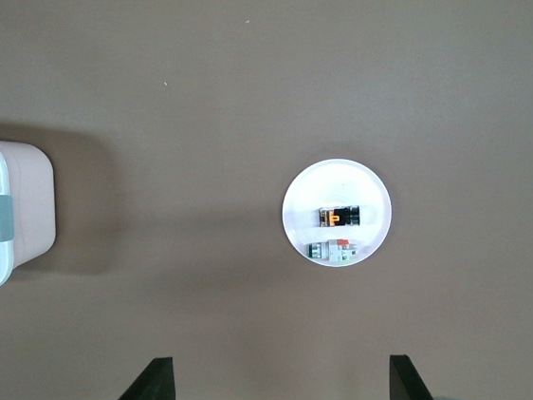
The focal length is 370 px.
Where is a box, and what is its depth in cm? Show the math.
Position in the image: (24, 214)
Edge pixels: (27, 144), (27, 260)
Size in the image = 260 - 144 = 116 px
Physical size: about 19.0 cm
Depth = focal length * physical size / size in the image = 370 * 19.0 / 116 = 60.6 cm
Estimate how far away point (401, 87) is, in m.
0.60
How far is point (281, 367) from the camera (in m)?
0.70
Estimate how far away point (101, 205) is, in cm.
65.1
